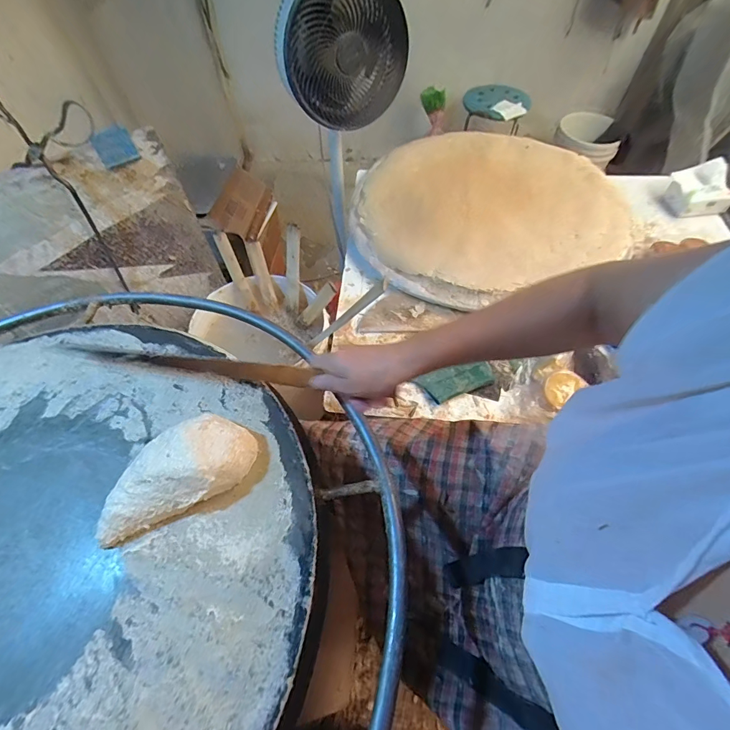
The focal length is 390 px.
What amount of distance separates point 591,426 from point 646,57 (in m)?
2.011

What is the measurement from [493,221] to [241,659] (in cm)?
91.4

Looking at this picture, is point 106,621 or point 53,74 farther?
point 53,74

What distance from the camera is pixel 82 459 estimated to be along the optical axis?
464 millimetres

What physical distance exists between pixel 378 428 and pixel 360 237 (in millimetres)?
509

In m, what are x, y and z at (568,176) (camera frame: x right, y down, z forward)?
(0.504, -0.467, 0.963)

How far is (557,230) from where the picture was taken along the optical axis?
89.3 cm

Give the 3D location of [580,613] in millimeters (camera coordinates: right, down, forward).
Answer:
(144, 167, 261)

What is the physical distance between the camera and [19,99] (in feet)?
3.192

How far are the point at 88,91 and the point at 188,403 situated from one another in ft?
4.022

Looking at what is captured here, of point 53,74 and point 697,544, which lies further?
point 53,74

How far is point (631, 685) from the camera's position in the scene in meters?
0.221

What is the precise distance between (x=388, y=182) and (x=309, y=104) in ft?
0.827

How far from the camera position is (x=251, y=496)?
439 mm

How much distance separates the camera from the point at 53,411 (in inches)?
19.69

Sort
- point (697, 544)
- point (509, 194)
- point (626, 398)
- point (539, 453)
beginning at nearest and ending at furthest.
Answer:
point (697, 544)
point (626, 398)
point (539, 453)
point (509, 194)

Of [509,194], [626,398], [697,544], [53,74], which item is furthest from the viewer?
[53,74]

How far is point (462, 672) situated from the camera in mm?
508

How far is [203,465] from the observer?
1.329ft

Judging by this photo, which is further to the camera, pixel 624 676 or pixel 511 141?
pixel 511 141

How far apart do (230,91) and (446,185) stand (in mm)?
1772

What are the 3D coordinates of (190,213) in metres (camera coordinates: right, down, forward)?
(-0.395, -0.343, 0.881)

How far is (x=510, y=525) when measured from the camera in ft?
1.472
